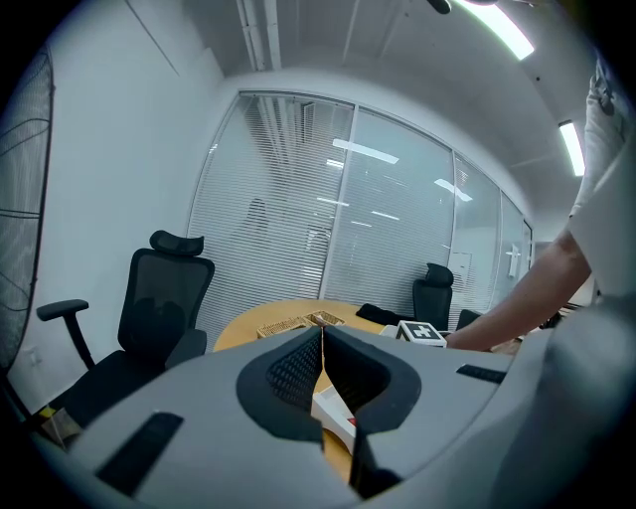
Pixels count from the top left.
(1) The surface at (272, 319) and the surface at (200, 244): distance? Reply in plain English.
Solution: The Euclidean distance from the surface at (272, 319) to the surface at (200, 244) measures 0.606 m.
(2) Of the surface at (200, 244) and the surface at (442, 315), which is a longer way from the camera? Reply in plain English.
Solution: Ranking the surface at (200, 244) and the surface at (442, 315) by depth, the farther comes out as the surface at (442, 315).
(3) How much distance separates the camera from the surface at (426, 201)? Reply in plain English.
Solution: The camera's distance to the surface at (426, 201) comes out to 1.036 m.
(4) Between the surface at (324, 145) and the surface at (255, 254), how far is it? Reply in plain English.
Solution: The straight-line distance between the surface at (255, 254) and the surface at (324, 145) is 0.918 m.
(5) How far is the surface at (324, 145) from where the picture was taken? Reply in plain English.
Solution: The surface at (324, 145) lies at roughly 0.958 m from the camera.
